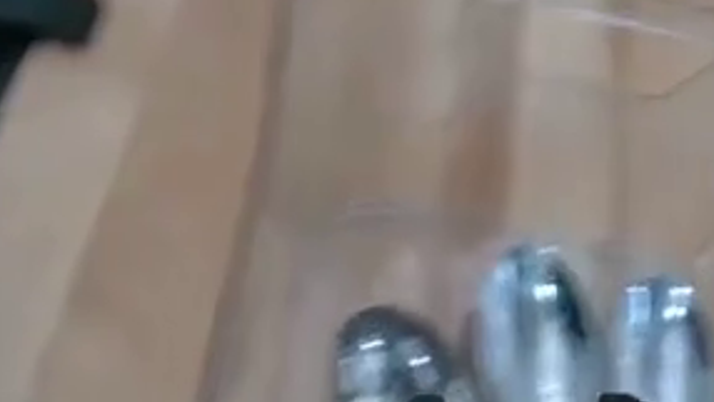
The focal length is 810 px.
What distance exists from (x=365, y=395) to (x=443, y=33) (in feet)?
0.52

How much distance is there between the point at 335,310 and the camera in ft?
0.88

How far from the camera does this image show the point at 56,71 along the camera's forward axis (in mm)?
311

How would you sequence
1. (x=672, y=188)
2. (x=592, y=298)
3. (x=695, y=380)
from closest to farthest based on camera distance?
(x=695, y=380) → (x=592, y=298) → (x=672, y=188)

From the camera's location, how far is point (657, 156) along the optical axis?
31.4 cm

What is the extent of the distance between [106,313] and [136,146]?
65 millimetres

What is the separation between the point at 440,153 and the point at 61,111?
0.446 feet

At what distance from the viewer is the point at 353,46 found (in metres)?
0.33

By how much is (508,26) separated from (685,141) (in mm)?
88

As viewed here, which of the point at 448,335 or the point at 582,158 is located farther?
the point at 582,158

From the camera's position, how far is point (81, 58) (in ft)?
1.03

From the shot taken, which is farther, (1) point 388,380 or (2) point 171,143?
(2) point 171,143

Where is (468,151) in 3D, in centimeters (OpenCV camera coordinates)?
(4.3, -1.8, 30.8)

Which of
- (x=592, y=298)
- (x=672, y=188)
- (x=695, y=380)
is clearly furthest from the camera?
(x=672, y=188)

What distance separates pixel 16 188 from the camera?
11.15 inches

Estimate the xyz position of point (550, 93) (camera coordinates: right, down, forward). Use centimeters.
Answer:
(7.9, -4.3, 32.7)

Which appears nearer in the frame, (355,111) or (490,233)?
(490,233)

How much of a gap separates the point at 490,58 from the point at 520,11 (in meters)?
0.03

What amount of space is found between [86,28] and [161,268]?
0.337 feet

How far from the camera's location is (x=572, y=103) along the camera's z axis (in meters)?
0.33

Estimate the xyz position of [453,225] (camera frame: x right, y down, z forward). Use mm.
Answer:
(35, 9, 289)

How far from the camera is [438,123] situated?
31.4 cm

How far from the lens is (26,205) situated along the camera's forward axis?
0.919ft
